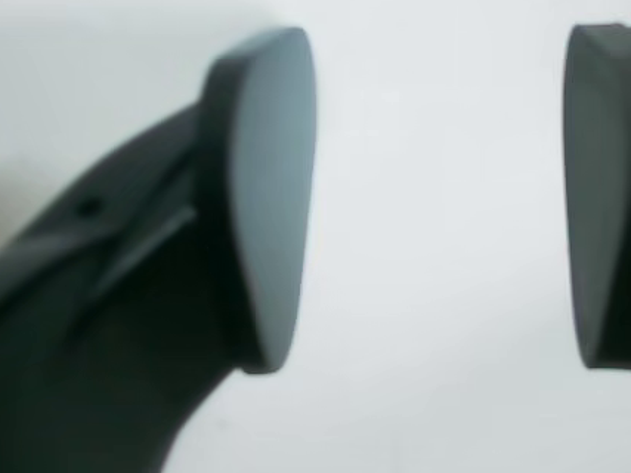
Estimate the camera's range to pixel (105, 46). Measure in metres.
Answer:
Roughly 0.168 m
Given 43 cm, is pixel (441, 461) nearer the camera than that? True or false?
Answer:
True
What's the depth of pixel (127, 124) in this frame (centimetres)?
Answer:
Roughly 17.0 cm
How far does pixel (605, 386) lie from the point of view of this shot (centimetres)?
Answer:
Roughly 18.2 cm
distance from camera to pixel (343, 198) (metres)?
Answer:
Roughly 0.174 m
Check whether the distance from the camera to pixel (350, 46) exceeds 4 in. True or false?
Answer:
True
